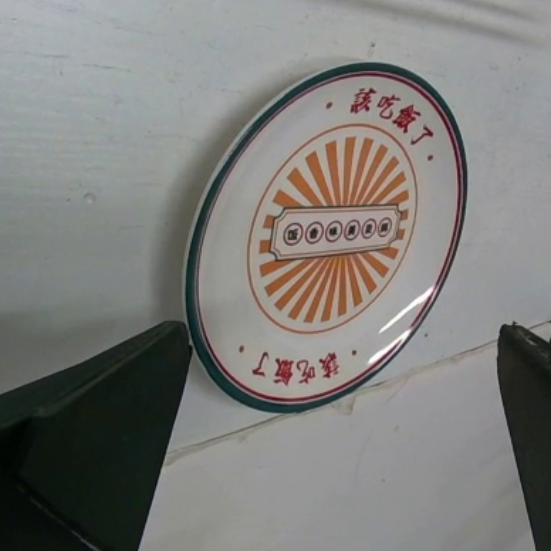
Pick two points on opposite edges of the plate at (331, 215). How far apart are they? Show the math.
Actual size ~ 17.2 cm
Opposite edges: (243, 400), (407, 71)
Apparent size = sqrt((407 - 243)**2 + (400 - 71)**2) = 368 px
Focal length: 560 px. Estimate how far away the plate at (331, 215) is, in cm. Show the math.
Depth = focal length * actual size / apparent size = 560 * 17.2 / 368 = 26.2 cm
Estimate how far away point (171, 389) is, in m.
0.138
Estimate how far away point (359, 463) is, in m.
0.390
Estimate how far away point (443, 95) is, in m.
0.309
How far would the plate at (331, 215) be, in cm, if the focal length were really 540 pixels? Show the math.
Depth = focal length * actual size / apparent size = 540 * 17.2 / 368 = 25.2 cm
